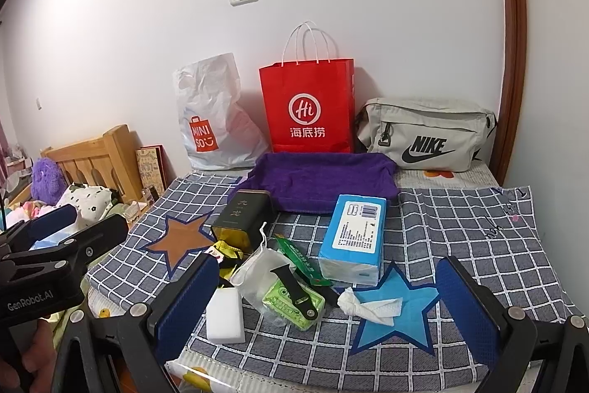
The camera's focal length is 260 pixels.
Carrying the blue star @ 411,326 to the green wet-wipe pack @ 289,249 means a horizontal move to the left in the frame.
To place the green wet-wipe pack @ 289,249 at the white tissue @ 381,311, the robot would have to move it horizontally to the right in the image.
Sliding the white tissue over to the blue tissue pack @ 351,251 would move it in the image in this vertical direction: up.
the on-screen vertical direction for getting the blue star to the green wet-wipe pack @ 289,249 is up
